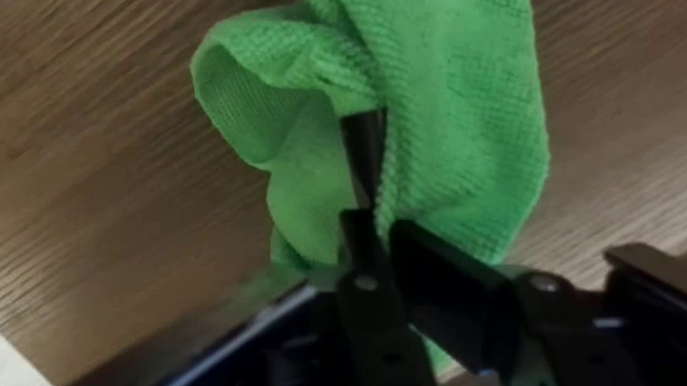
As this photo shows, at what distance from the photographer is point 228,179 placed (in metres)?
0.277

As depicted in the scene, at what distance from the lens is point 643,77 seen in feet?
0.896

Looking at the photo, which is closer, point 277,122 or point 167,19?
point 277,122

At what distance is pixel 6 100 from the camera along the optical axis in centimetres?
25.5

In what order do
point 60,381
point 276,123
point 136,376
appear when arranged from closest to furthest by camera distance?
1. point 136,376
2. point 276,123
3. point 60,381

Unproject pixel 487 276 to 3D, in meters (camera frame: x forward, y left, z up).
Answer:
(0.131, -0.028, -0.016)

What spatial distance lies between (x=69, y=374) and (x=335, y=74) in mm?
234

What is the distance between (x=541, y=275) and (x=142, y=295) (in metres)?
0.212

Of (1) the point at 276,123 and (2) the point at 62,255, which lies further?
(2) the point at 62,255

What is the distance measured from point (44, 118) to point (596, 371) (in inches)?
9.20

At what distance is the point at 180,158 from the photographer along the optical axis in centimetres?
27.2

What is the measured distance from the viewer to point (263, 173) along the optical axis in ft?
0.910

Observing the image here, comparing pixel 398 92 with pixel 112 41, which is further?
pixel 112 41

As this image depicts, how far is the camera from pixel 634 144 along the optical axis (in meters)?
0.284

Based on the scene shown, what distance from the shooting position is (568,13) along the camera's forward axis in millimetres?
259

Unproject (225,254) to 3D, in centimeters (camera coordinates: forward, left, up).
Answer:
(29.1, 5.3, -2.7)

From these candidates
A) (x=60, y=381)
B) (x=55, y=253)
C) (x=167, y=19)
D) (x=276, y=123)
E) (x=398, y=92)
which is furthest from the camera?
(x=60, y=381)

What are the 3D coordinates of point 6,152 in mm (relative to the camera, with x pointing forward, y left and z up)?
(263, 141, 17)

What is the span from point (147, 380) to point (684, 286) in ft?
0.300

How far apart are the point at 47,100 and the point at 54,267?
78 millimetres

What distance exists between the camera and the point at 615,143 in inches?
11.15

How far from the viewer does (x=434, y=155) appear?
0.164m
